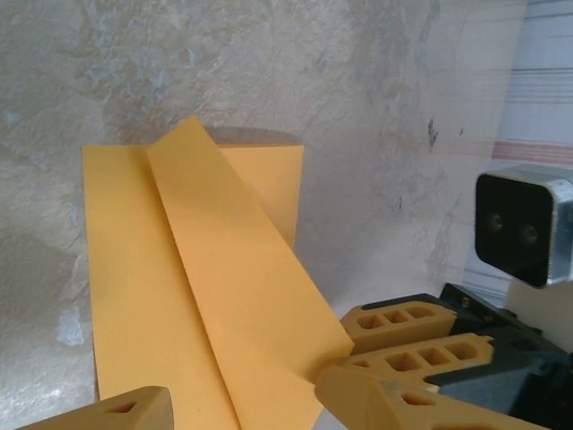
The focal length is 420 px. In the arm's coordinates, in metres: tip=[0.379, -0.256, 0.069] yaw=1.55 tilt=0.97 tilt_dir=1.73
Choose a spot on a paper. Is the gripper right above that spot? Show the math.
Paper: at (152, 340)
Where the gripper would land: (121, 334)
Gap right in the image ≈ 0.010 m
Gap up in the image ≈ -0.007 m
Image right, in the arm's axes = (cos(yaw), sin(yaw)) = (cos(1.55), sin(1.55)) = (0.021, 1.000)
Image up, in the arm's axes = (-sin(yaw), cos(yaw)) = (-1.000, 0.021)
Move = gap right · image right + gap up · image up = 0.010 · (0.021, 1.000) + (-0.007) · (-1.000, 0.021) = (0.007, 0.010) m
Target = tip + move = (0.379, -0.256) + (0.007, 0.010) = (0.386, -0.246) m
Length of the move = √(0.007² + 0.010²) = 0.012 m
Lined up (within 0.02 m)? 0.012 < 0.02, so yes
